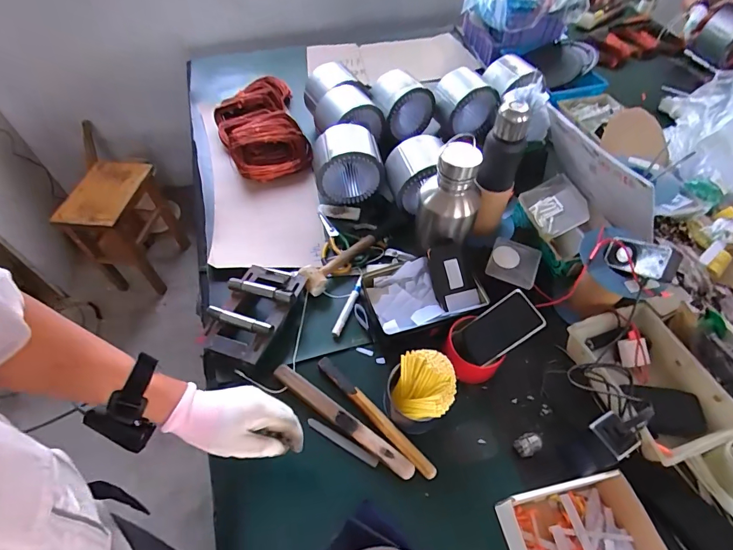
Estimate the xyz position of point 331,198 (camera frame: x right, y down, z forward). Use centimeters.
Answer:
(-8.3, -18.0, 93.6)

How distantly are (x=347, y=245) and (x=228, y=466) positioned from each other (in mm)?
477

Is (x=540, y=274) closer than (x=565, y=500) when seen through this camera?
No

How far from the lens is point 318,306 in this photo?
0.804 metres

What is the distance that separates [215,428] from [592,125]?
1170 millimetres

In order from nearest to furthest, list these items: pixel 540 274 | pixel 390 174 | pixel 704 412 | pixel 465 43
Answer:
pixel 704 412 < pixel 540 274 < pixel 390 174 < pixel 465 43

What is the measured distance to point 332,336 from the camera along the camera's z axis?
75.5 cm

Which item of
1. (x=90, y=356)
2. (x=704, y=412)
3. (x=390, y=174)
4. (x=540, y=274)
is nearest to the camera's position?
(x=90, y=356)

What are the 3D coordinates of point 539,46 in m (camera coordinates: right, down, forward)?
(0.568, -0.748, 1.312)

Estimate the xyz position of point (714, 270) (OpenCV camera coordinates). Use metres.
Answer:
(0.727, -0.008, 0.836)

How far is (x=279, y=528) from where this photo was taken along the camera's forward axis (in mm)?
589

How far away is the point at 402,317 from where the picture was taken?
742 millimetres

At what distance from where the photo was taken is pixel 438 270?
77.4 cm

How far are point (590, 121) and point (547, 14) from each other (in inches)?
14.50

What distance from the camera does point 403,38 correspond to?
142.8 centimetres

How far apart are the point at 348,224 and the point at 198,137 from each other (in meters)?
0.559

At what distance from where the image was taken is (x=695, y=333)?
2.419 feet

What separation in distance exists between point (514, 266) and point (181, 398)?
0.661 metres

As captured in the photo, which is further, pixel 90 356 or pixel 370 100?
pixel 370 100

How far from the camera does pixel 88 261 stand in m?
1.634

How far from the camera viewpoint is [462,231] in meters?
0.787

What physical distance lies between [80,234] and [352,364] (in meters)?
1.427
